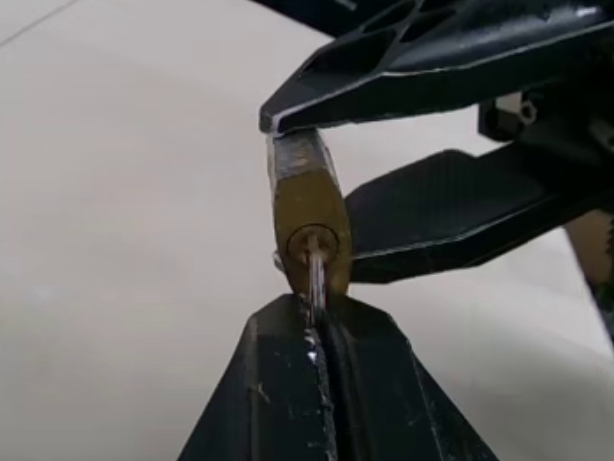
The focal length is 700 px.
The key located at x=310, y=275 is at a depth of 0.09 m.
Going straight from the key located at x=310, y=275 to point x=509, y=134 covers 0.09 m.
Weighing point x=479, y=444 against point x=509, y=134 for camera distance, the nearer is point x=479, y=444.
For point x=424, y=412 versus point x=67, y=359, closer to the camera is point x=424, y=412.
In this image, the depth of point x=365, y=310 is roughly 0.09 m.
Point x=419, y=183 sits 0.14 m from the camera.
